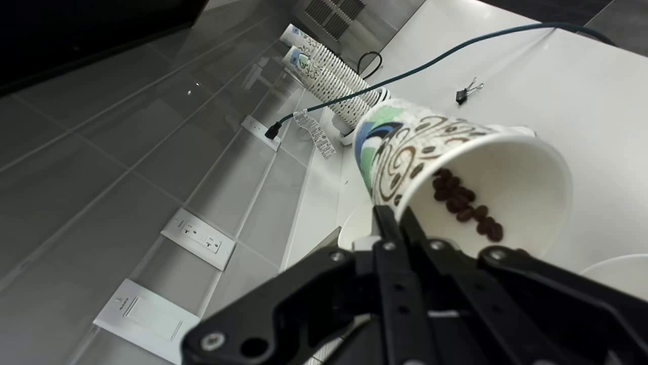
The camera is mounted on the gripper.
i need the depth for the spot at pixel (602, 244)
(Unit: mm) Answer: 349 millimetres.
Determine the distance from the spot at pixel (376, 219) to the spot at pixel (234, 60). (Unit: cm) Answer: 120.9 centimetres.
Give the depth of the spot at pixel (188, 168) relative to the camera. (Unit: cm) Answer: 72.0 centimetres.
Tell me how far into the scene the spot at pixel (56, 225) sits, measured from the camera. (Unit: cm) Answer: 47.3 centimetres.
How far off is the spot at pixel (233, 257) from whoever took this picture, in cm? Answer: 64.3 centimetres.
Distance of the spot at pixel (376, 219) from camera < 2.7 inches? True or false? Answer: False.
